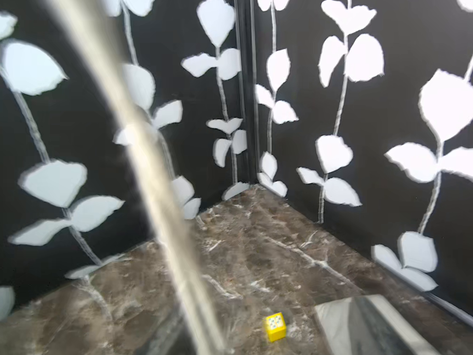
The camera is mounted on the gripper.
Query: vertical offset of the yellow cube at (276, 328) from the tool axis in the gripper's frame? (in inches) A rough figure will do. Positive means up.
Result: -13
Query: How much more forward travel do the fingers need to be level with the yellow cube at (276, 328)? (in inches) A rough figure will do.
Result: 8
